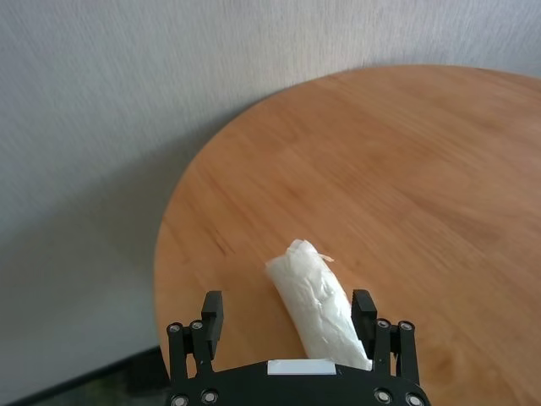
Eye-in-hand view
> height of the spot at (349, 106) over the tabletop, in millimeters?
0
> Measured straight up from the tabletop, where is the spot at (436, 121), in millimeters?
0
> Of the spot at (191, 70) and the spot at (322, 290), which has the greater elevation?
spot at (191, 70)
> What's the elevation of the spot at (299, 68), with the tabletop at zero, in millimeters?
24
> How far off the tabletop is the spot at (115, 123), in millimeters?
24
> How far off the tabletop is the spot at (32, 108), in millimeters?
76
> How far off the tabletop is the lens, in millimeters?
280
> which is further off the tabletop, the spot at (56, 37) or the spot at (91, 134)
spot at (56, 37)
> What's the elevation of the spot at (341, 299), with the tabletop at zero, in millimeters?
42
